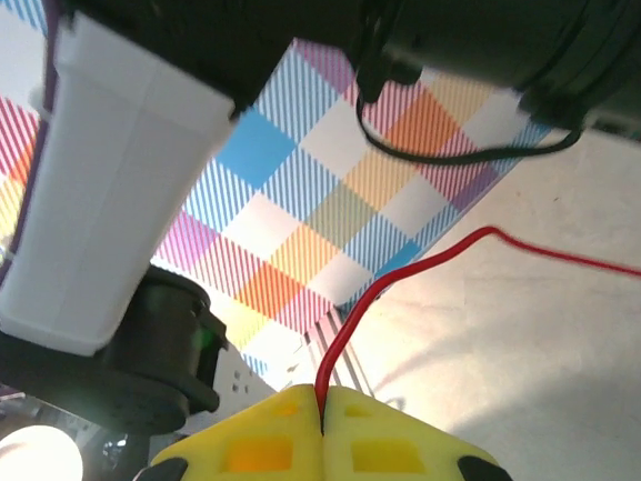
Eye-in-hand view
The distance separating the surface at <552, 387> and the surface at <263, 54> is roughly 461 mm.
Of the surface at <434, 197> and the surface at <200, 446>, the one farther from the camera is the surface at <434, 197>.
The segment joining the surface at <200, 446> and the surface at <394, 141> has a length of 614 mm.
